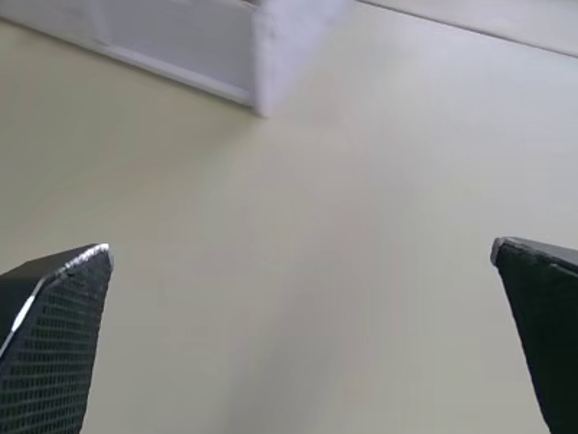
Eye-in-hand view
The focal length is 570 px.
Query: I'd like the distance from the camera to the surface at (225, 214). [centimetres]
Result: Estimated at 27.7 cm.
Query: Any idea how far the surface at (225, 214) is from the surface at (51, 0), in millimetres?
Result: The distance is about 175 mm.
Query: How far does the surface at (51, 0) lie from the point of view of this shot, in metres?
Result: Its depth is about 0.324 m.
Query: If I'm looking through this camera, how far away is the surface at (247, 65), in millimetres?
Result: The depth is 298 mm.
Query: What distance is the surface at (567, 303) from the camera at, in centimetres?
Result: Approximately 8.2 cm.
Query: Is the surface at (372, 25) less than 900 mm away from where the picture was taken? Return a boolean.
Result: true
